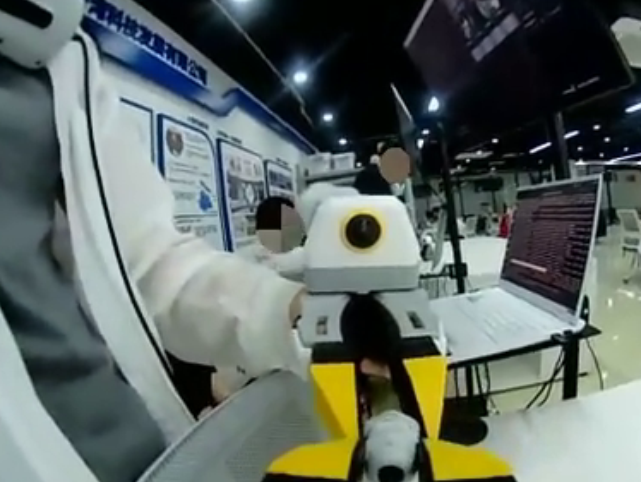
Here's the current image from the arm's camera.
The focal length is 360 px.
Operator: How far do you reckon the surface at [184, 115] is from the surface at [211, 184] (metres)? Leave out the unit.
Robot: 0.56
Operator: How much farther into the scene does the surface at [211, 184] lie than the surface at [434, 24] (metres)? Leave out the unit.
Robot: 1.90
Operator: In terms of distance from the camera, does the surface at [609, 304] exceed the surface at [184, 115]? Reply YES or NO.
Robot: YES.
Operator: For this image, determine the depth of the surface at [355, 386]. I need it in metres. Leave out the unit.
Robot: 0.14
